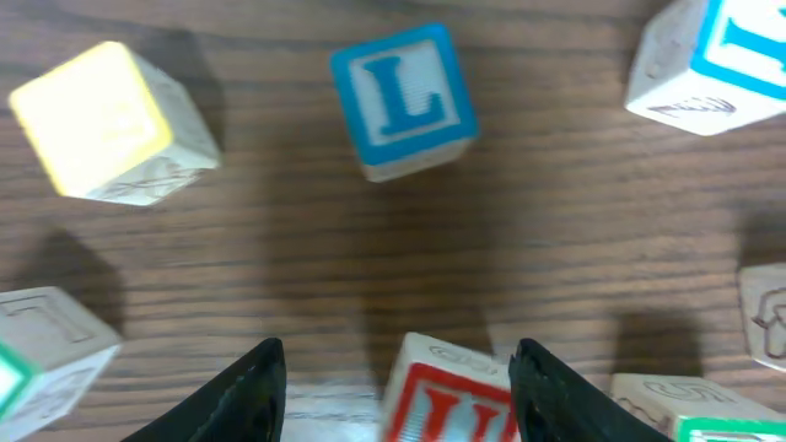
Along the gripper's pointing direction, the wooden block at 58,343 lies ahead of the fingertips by 10 mm.
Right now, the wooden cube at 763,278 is 114 mm from the gripper tips.
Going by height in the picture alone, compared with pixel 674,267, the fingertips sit lower.
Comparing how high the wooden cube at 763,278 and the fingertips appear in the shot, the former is higher.
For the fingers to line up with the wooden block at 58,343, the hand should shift 90 mm to the left.
